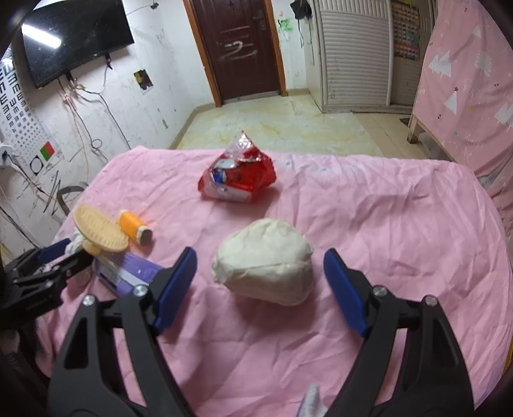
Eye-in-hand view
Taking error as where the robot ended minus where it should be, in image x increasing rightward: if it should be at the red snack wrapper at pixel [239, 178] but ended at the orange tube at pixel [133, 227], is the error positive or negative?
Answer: negative
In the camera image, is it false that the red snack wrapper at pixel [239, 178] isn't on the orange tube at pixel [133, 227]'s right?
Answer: yes
